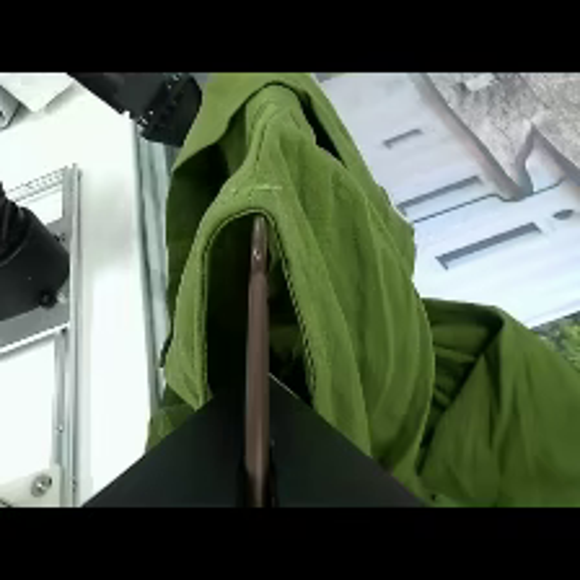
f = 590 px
What is the depth separation between point [449, 255] and point [99, 102], the farther of the two?
[1] 231 mm
[2] 121 mm
[3] 439 mm
Answer: [3]
What is the depth separation between point [449, 477] and point [97, 410], the farther of the two?
[1] 37 mm
[2] 78 mm
[3] 164 mm
Answer: [3]
What is the depth separation between point [482, 312] and point [24, 350], the farther of the two?
[1] 222 mm
[2] 348 mm
Answer: [1]
In three-dimensional space, how far apart are point [24, 350] and point [449, 477]?
[1] 487 mm
[2] 229 mm
Answer: [1]
Has point [469, 151] got more than 1000 mm of space between it and the camera?
[1] No
[2] Yes
Answer: [1]
In the actual world, point [97, 410] is how far from point [482, 312]?
[1] 373 mm
[2] 234 mm
Answer: [1]
